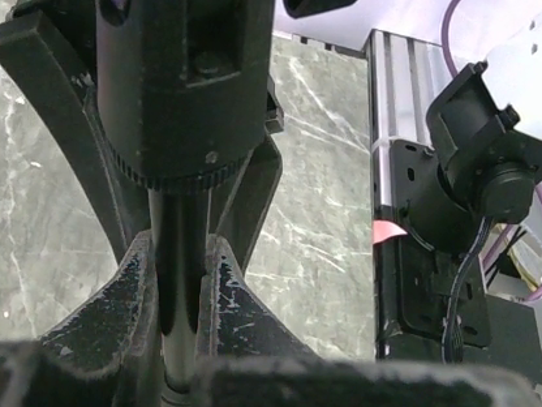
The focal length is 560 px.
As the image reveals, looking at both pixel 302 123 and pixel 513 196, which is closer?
pixel 513 196

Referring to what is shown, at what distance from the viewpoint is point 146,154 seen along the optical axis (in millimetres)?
83

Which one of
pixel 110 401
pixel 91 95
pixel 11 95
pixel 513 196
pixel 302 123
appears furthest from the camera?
pixel 302 123

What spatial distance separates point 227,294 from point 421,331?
35.2cm

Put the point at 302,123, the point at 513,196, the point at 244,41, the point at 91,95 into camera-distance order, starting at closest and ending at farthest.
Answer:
the point at 244,41, the point at 91,95, the point at 513,196, the point at 302,123

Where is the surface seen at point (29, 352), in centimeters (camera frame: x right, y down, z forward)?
(-1.5, 0.9, 3.4)

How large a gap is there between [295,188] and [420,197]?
0.102 metres

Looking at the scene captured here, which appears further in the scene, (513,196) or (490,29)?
(490,29)

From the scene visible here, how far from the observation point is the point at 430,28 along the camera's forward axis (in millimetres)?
676

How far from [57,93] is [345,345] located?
0.294 meters

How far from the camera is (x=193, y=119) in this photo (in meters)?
0.081

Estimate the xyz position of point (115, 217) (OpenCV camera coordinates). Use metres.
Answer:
(-0.055, 0.005, 0.193)

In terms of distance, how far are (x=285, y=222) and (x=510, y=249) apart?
19.4 centimetres

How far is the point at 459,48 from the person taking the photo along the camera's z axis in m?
0.691

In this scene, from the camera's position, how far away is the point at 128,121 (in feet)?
0.268

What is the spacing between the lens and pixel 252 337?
82 mm

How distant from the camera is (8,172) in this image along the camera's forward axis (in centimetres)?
41.7

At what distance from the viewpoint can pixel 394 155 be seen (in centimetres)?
53.5

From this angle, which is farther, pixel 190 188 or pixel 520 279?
pixel 520 279

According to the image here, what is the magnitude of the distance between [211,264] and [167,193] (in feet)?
0.091

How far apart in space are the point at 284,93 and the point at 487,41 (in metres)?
0.278

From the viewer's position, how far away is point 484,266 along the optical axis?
0.476 metres

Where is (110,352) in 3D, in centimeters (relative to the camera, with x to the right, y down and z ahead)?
(-2.1, 2.0, 7.4)
